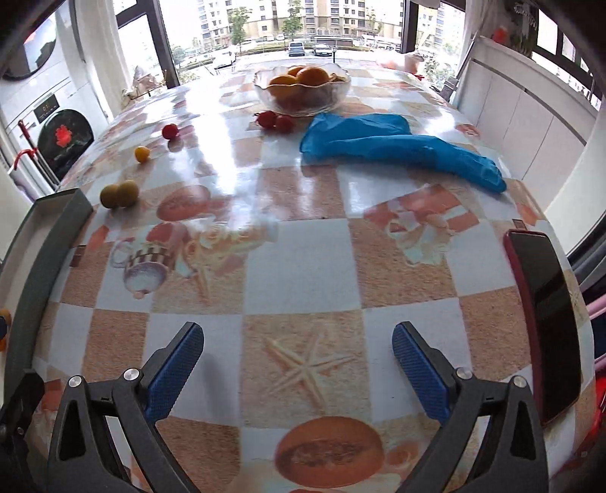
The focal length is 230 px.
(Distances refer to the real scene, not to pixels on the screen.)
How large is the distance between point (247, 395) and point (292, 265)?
79 millimetres

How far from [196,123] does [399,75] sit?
44.5 cm

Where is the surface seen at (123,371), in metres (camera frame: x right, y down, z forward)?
(-0.111, 0.072, 0.106)

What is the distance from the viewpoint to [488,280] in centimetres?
12.3

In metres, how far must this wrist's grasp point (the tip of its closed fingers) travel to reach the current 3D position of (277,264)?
0.037

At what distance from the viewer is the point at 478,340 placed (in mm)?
104

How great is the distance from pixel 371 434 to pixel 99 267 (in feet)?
0.760

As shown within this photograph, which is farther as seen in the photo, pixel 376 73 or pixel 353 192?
pixel 376 73

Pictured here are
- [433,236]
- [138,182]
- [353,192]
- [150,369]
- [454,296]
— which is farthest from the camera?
[138,182]

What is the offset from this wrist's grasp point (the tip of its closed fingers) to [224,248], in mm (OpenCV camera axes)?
(-49, -43, 20)

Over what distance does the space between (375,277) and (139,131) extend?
0.437m

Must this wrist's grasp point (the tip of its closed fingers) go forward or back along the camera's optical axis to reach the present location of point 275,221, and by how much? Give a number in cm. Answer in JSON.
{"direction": "forward", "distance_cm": 2.9}

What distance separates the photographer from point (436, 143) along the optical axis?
0.557 feet

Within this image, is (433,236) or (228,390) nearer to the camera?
(228,390)

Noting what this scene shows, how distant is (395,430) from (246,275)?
0.123 m

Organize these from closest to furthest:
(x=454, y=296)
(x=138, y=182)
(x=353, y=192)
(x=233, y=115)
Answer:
(x=454, y=296)
(x=353, y=192)
(x=138, y=182)
(x=233, y=115)

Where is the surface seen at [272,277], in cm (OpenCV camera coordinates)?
(-1.4, 1.1, 13.6)

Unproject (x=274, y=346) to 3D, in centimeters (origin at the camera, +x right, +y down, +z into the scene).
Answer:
(-1.2, 4.5, 11.5)

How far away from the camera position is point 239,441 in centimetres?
8.8

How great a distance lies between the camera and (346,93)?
23.2 cm

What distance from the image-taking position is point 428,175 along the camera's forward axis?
0.179m

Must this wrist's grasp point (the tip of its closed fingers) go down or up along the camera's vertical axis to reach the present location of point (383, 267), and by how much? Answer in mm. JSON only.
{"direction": "up", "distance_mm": 31}

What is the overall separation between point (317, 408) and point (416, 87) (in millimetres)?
521

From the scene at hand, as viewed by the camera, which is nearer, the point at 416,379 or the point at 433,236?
the point at 416,379

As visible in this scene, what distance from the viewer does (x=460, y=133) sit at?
226 mm

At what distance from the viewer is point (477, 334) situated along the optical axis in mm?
106

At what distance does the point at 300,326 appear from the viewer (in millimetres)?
120
